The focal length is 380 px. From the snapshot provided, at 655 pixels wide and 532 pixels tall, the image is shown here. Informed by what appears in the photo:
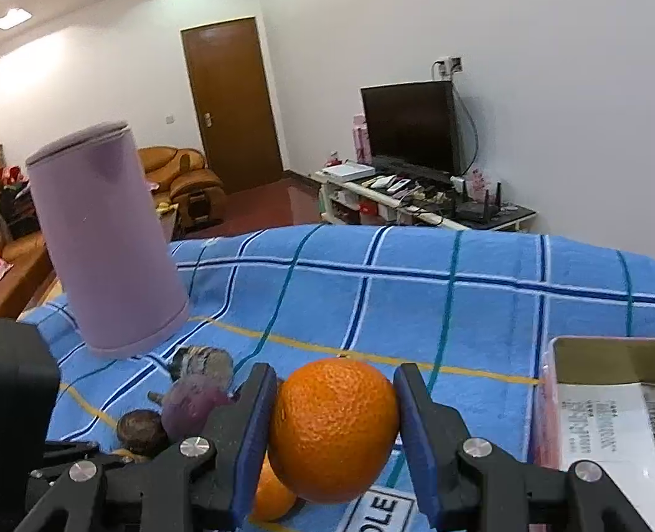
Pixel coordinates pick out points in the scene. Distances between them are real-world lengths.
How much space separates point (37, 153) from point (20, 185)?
3881mm

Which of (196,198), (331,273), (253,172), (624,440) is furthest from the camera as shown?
(253,172)

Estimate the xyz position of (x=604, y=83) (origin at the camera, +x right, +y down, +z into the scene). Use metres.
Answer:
(0.906, -0.608, 0.909)

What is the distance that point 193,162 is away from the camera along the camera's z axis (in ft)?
11.744

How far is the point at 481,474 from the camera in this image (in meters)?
0.067

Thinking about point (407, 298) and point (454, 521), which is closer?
point (454, 521)

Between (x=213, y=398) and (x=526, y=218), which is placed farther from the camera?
(x=526, y=218)

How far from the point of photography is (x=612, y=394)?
20.3cm

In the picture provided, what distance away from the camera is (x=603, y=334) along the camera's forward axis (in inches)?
9.24

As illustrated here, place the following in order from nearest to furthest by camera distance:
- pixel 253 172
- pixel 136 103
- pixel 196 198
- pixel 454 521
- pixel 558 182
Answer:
pixel 454 521
pixel 558 182
pixel 196 198
pixel 136 103
pixel 253 172

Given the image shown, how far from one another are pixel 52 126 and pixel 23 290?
7.926 feet

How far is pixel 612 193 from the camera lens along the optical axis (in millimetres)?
1031

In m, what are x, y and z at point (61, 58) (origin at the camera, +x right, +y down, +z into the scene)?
(-2.976, -2.342, 3.037)

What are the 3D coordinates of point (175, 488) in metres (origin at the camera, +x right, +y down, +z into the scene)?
(-0.031, 0.044, 0.063)

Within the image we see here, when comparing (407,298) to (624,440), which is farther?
(407,298)

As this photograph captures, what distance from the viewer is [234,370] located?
30.6cm

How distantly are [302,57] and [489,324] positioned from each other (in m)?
3.449

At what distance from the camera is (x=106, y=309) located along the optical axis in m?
0.335

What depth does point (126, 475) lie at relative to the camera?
6.9cm

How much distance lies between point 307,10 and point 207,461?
3.435 m

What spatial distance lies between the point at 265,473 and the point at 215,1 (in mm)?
4767

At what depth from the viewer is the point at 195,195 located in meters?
3.171

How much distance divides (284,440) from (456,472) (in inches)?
1.90
